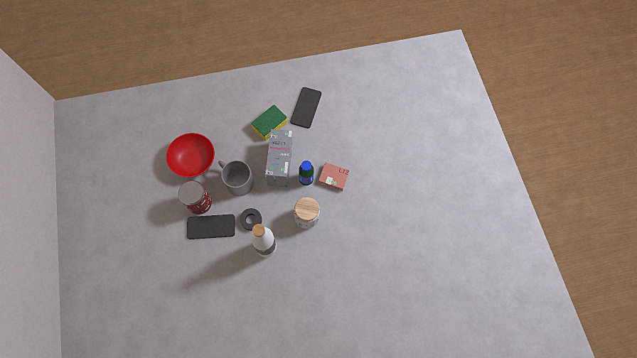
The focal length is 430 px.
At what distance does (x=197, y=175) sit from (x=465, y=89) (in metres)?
0.934

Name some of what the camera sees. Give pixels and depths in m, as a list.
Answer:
- box [333, 176]: 1.339 m
- bowl [190, 155]: 1.372 m
- phone [306, 107]: 1.436 m

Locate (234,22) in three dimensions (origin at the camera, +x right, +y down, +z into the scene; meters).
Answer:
(-0.485, -0.910, 2.515)

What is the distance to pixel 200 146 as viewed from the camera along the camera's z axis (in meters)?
1.375

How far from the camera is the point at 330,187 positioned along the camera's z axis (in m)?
1.350

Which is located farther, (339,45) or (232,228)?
(339,45)

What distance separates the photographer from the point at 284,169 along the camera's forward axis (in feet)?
4.150

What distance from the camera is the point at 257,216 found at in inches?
51.03

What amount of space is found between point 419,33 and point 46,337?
228.7 cm

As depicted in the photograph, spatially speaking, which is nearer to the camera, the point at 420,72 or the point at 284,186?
the point at 284,186

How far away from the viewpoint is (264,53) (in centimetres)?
244.9

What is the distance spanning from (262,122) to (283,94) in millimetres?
145

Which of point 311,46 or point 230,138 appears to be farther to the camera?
point 311,46

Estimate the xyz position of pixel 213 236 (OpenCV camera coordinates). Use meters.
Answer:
(-0.310, 0.171, 1.283)

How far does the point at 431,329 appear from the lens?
122.0cm

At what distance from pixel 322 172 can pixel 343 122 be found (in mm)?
200

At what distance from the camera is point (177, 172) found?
1.321m

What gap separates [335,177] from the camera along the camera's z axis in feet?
4.392
